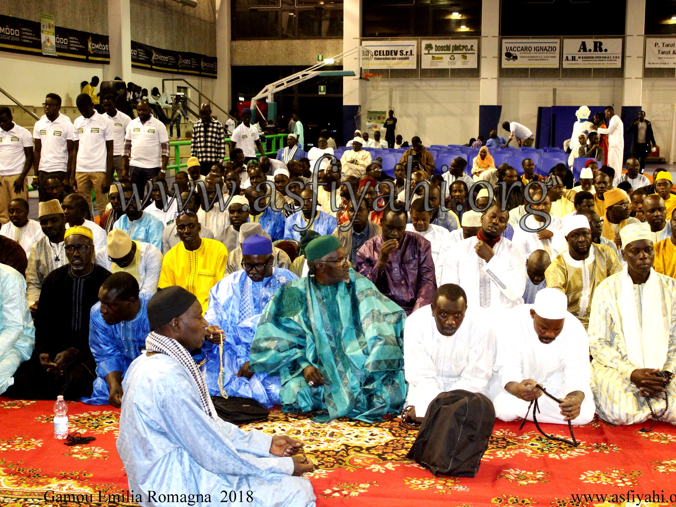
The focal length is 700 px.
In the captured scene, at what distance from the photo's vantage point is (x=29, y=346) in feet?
15.7

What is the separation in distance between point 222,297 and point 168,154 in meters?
5.01

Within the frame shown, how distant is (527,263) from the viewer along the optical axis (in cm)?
547

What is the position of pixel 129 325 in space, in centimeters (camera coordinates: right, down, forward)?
(-131, 45, 437)

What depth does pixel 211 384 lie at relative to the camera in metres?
4.58

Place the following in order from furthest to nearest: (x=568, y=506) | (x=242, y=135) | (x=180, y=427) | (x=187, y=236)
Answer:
(x=242, y=135) → (x=187, y=236) → (x=568, y=506) → (x=180, y=427)

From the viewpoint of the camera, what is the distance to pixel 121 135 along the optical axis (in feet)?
30.5

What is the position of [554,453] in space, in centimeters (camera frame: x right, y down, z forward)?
(112, 104, 365)

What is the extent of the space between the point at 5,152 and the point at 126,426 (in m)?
6.94

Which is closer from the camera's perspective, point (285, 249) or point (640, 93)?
point (285, 249)

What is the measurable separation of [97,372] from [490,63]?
20536 millimetres

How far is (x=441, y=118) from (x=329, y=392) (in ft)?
66.6

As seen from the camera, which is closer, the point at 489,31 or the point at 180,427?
the point at 180,427

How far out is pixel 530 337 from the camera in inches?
162

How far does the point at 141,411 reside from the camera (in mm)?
2540

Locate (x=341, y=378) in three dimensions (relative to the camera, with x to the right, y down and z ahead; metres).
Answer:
(0.02, 0.76, 4.26)

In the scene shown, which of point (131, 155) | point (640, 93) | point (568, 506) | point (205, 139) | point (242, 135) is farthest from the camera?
point (640, 93)

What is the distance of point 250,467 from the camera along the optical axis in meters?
2.72

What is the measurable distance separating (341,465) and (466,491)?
2.07ft

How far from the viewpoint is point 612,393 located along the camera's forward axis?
13.5 feet

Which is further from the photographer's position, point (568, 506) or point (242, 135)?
point (242, 135)

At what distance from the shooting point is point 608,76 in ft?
73.8

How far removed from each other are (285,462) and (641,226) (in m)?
2.85
